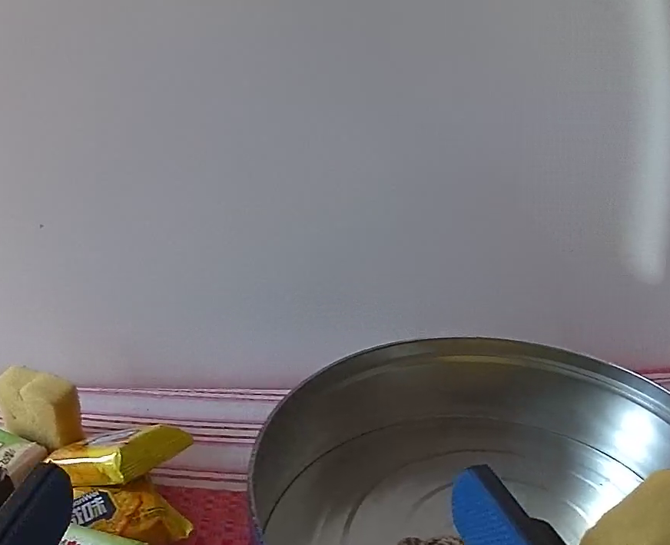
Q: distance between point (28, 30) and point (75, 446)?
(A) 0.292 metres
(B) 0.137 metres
(A) 0.292 metres
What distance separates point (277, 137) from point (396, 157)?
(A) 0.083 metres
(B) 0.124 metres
(A) 0.083 metres
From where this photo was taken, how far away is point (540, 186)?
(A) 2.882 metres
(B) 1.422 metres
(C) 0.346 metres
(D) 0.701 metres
(C) 0.346 metres
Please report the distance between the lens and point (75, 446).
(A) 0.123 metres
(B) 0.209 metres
(B) 0.209 metres
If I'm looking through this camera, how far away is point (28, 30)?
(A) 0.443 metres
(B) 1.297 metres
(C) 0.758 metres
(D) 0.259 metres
(D) 0.259 metres
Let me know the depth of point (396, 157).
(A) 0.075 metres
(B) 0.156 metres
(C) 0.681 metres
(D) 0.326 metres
(D) 0.326 metres
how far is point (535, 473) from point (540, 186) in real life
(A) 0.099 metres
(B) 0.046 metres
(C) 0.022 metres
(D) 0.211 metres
(D) 0.211 metres
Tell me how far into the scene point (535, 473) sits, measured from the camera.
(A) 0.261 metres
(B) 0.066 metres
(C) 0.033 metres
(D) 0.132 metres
(A) 0.261 metres
